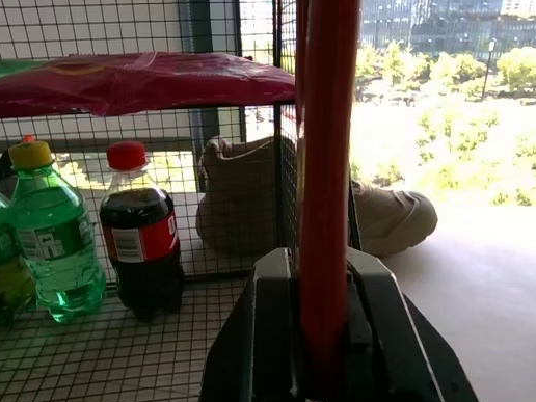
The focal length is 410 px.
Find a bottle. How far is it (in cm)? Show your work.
Position in the image: (51, 223)
Opposite edges: (25, 143), (80, 312)
Size in the image = √((80 - 25)² + (312 - 143)²) = 178 px
Physical size ≈ 14.9 cm
Depth = focal length × physical size / size in the image = 410 × 14.9 / 178 = 34.3 cm
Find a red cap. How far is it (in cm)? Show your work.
Position in the image: (125, 156)
Opposite edges: (107, 155), (144, 155)
Size in the image = 144 - 107 = 37 px
Physical size ≈ 2.8 cm
Depth = focal length × physical size / size in the image = 410 × 2.8 / 37 = 31.0 cm
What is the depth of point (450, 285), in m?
0.410
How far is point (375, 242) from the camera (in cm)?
44.3
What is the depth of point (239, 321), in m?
0.068
